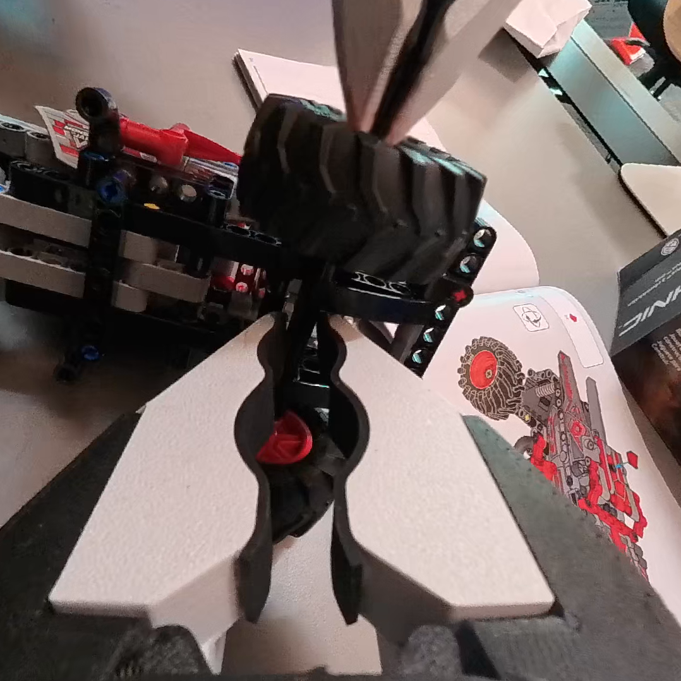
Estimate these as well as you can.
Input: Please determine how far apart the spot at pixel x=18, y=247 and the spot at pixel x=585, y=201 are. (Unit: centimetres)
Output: ~38.3 centimetres
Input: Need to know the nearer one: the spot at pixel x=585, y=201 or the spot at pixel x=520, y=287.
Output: the spot at pixel x=520, y=287
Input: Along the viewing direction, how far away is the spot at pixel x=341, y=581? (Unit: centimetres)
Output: ~16.3 centimetres
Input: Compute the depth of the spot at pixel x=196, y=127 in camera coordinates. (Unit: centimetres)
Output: ~27.3 centimetres
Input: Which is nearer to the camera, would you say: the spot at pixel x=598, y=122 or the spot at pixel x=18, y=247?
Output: the spot at pixel x=18, y=247
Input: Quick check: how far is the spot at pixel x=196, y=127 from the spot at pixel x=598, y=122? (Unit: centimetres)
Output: ~38.7 centimetres
